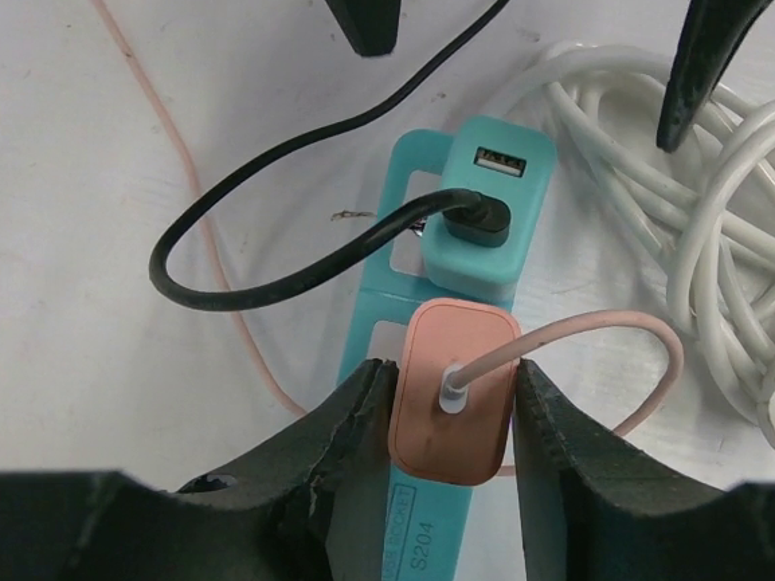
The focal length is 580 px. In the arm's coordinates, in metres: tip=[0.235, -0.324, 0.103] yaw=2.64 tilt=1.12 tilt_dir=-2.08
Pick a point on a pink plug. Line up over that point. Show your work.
Pink plug: pixel (454, 393)
Going straight down, the gripper lands at: (450, 365)
Gap right in the picture ≈ 0.001 m
Gap up in the picture ≈ -0.008 m
Picture right, in the arm's axes = (cos(yaw), sin(yaw)) = (cos(2.64), sin(2.64)) = (-0.877, 0.481)
Picture up, in the arm's axes = (-sin(yaw), cos(yaw)) = (-0.481, -0.877)
Move = gap right · picture right + gap up · picture up = 0.001 · (-0.877, 0.481) + (-0.008) · (-0.481, -0.877) = (0.003, 0.007) m
Goal = tip + move = (0.235, -0.324) + (0.003, 0.007) = (0.238, -0.317) m
Length of the move = √(0.003² + 0.007²) = 0.008 m
Lined up already (within 0.02 m)? 0.008 < 0.02, so yes
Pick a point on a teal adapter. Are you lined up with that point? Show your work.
Teal adapter: pixel (531, 185)
Going straight down, the gripper lands at: (450, 365)
Gap right in the picture ≈ 0.021 m
Gap up in the picture ≈ 0.043 m
Picture right, in the arm's axes = (cos(yaw), sin(yaw)) = (cos(2.64), sin(2.64)) = (-0.877, 0.481)
Picture up, in the arm's axes = (-sin(yaw), cos(yaw)) = (-0.481, -0.877)
Move = gap right · picture right + gap up · picture up = 0.021 · (-0.877, 0.481) + 0.043 · (-0.481, -0.877) = (-0.039, -0.028) m
Goal = tip + move = (0.235, -0.324) + (-0.039, -0.028) = (0.196, -0.352) m
Length of the move = √((-0.039)² + (-0.028)²) = 0.048 m
Lined up (within 0.02 m)? 0.048 ≥ 0.02, so no
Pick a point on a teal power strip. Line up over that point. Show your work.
Teal power strip: pixel (370, 281)
Going straight down, the gripper lands at: (450, 365)
Gap right in the picture ≈ -0.026 m
Gap up in the picture ≈ 0.031 m
Picture right, in the arm's axes = (cos(yaw), sin(yaw)) = (cos(2.64), sin(2.64)) = (-0.877, 0.481)
Picture up, in the arm's axes = (-sin(yaw), cos(yaw)) = (-0.481, -0.877)
Move = gap right · picture right + gap up · picture up = -0.026 · (-0.877, 0.481) + 0.031 · (-0.481, -0.877) = (0.008, -0.040) m
Goal = tip + move = (0.235, -0.324) + (0.008, -0.040) = (0.243, -0.364) m
Length of the move = √(0.008² + (-0.040)²) = 0.041 m
Lined up already (within 0.02 m)? 0.041 ≥ 0.02, so no
